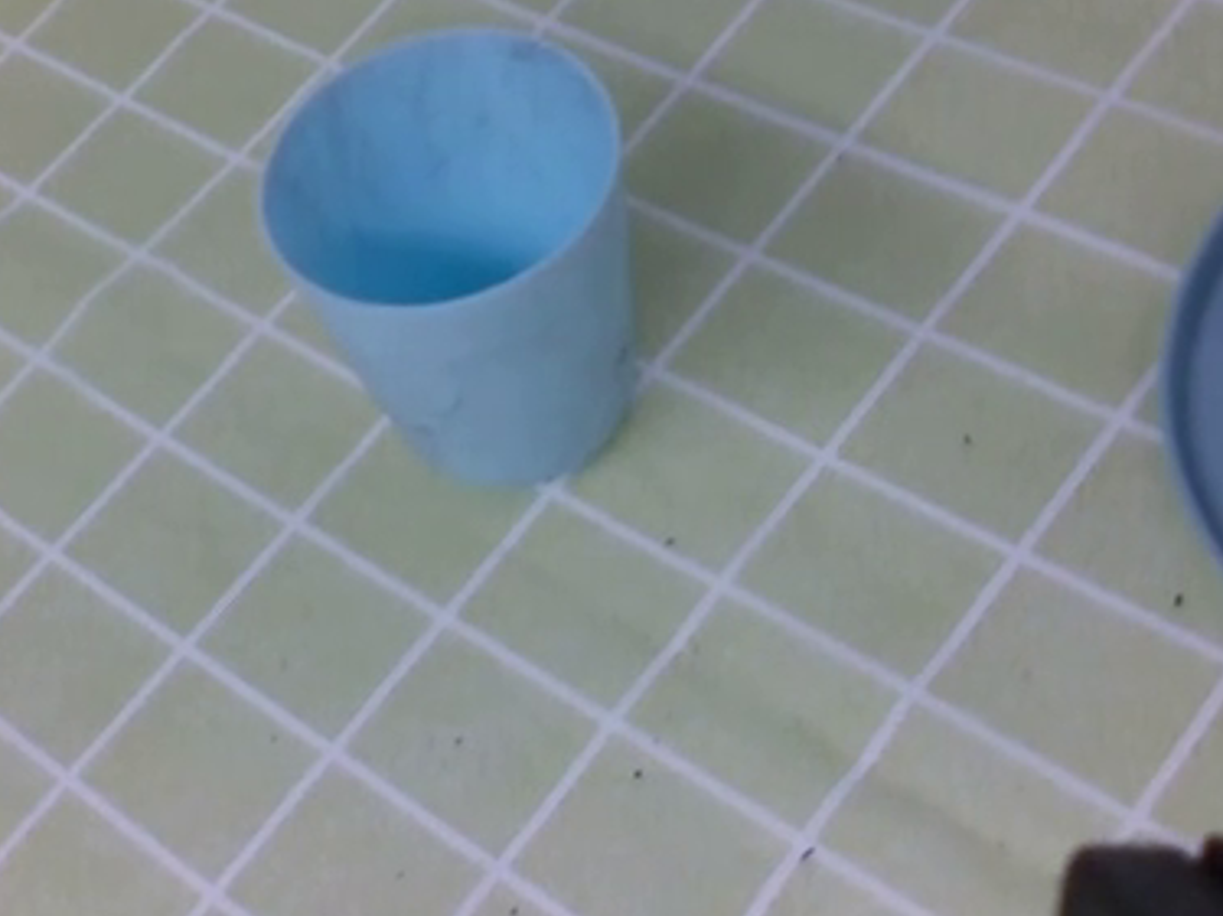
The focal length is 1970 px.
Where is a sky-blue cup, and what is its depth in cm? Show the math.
Pixel: (445, 184)
Edge pixels: (428, 36), (467, 481)
Size in pixels = sqrt((467 - 428)**2 + (481 - 36)**2) = 447 px
True size ~ 11.1 cm
Distance = focal length * true size / size in pixels = 1970 * 11.1 / 447 = 48.9 cm
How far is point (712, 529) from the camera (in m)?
0.473
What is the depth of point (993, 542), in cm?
45.0
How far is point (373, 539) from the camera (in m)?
0.499
